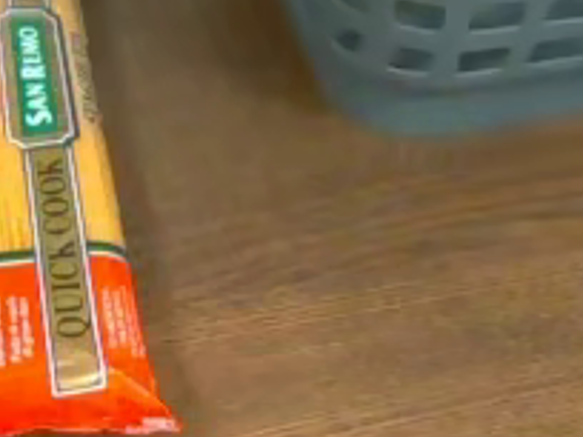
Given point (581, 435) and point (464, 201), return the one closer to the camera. point (581, 435)
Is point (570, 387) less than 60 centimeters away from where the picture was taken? yes
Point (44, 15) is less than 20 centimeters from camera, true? no
